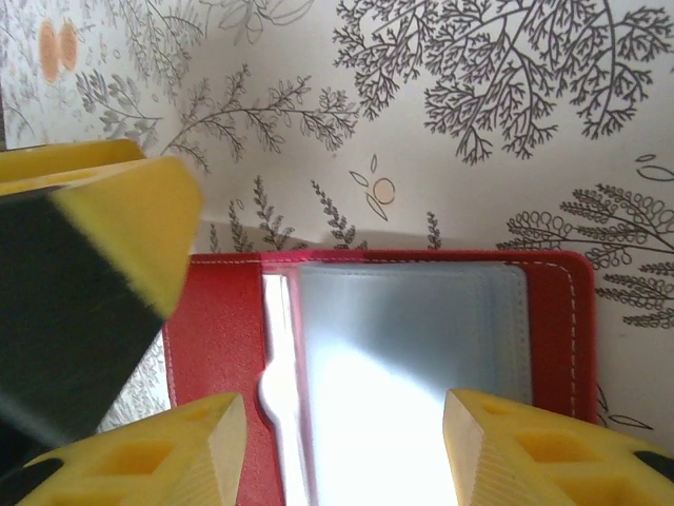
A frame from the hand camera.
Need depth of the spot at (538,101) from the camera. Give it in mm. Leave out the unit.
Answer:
87
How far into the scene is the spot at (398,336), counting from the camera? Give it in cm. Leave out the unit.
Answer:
11.2
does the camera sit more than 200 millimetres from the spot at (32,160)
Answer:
no
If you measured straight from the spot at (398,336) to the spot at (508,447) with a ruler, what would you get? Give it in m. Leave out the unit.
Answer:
0.049
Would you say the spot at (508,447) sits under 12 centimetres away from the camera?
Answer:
yes
